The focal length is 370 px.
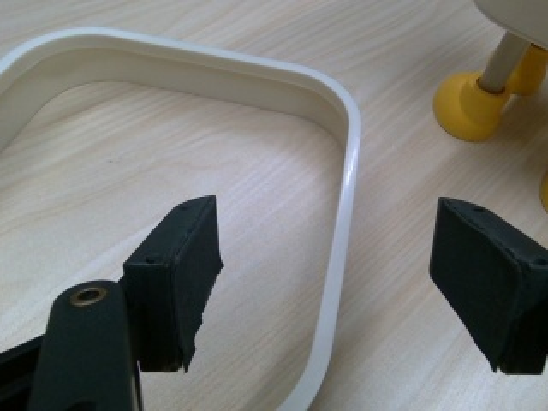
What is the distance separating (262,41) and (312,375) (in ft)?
0.72

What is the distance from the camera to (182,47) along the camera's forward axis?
19.3cm

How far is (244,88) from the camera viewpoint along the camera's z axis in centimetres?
20.5

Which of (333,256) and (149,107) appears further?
(149,107)

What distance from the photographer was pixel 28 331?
14.4 cm

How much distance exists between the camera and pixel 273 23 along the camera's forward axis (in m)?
0.27

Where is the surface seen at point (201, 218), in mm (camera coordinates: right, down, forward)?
(-17, 3, 90)

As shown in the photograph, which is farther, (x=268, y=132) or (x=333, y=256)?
(x=268, y=132)

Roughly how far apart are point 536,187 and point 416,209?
7.4cm

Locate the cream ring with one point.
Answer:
(346, 213)

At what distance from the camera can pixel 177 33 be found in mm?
255

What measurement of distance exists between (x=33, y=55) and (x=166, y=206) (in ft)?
0.33

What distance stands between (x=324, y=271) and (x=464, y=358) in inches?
2.58

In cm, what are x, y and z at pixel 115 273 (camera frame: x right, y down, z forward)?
(-6.5, 2.8, 15.8)

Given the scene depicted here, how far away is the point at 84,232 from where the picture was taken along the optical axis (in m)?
0.17

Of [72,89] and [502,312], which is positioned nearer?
[502,312]

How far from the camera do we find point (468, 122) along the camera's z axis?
0.20 m

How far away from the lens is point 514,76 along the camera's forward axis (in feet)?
0.74
